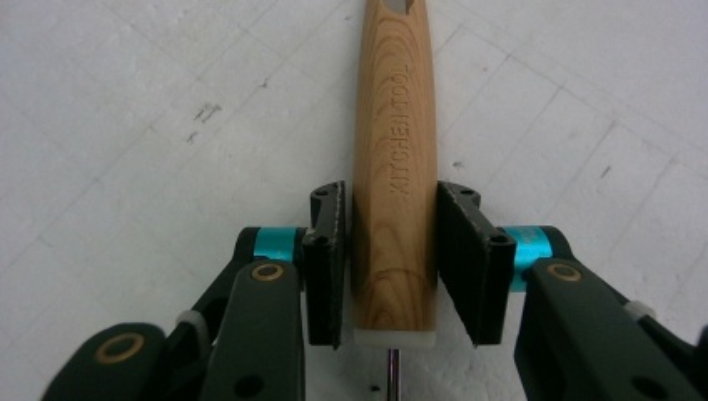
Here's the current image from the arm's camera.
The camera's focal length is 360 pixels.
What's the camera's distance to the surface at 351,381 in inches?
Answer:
3.9 inches.
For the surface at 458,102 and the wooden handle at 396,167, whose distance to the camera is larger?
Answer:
The surface at 458,102.
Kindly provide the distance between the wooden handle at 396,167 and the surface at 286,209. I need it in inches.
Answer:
1.5 inches.
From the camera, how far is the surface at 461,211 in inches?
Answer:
3.0 inches.
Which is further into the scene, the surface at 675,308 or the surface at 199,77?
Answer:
The surface at 199,77.
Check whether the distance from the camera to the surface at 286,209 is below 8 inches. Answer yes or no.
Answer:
Yes.
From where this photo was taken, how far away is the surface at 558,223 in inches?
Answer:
4.1 inches.
